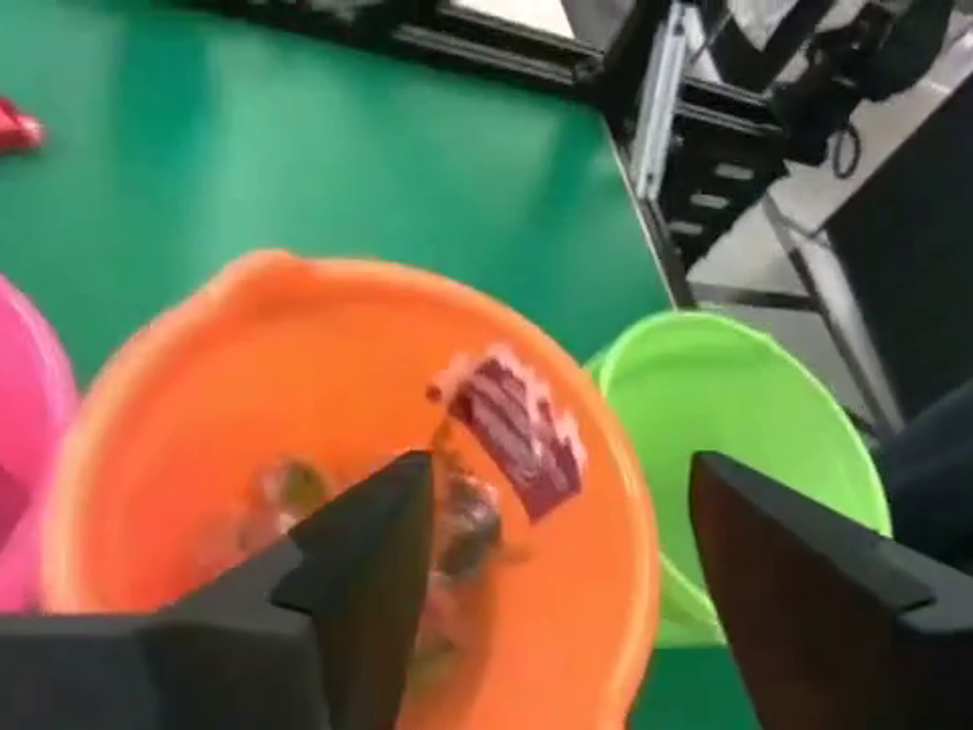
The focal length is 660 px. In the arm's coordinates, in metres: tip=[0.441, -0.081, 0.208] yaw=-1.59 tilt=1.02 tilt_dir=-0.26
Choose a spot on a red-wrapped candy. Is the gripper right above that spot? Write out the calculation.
Red-wrapped candy: pixel (517, 428)
Spot straight below the gripper: (349, 699)
Offset right in the image ≈ 0.035 m
Offset up in the image ≈ 0.083 m
Image right, in the arm's axes = (cos(yaw), sin(yaw)) = (cos(-1.59), sin(-1.59)) = (-0.019, -1.000)
Image up, in the arm's axes = (-sin(yaw), cos(yaw)) = (1.000, -0.019)
Move = offset right * image right + offset up * image up = 0.035 * (-0.019, -1.000) + 0.083 * (1.000, -0.019) = (0.082, -0.037) m
Goal = tip + move = (0.441, -0.081) + (0.082, -0.037) = (0.523, -0.118) m
Distance to move = sqrt(0.082^2 + (-0.037)^2) = 0.090 m
Lined up (within 0.02 m)? 0.090 >= 0.02, so no
